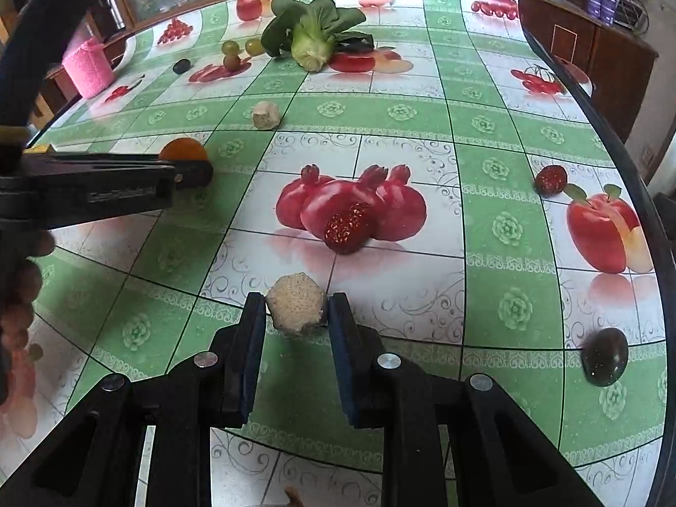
How broad is the dark fruit at pixel [349, 227]? Answer in a sentence. I'd estimate 20 millimetres.
Who's farther from the camera here, the green leafy vegetable at pixel [310, 29] or the dark fruit at pixel [349, 227]? Answer in a sentence. I think the green leafy vegetable.
how far away is the red fruit at pixel [402, 220] from the camera in this shot
Answer in a sentence. It's roughly 163 millimetres from the lens.
The length of the dark fruit at pixel [349, 227] is what? Answer in a sentence. That's around 30 millimetres.
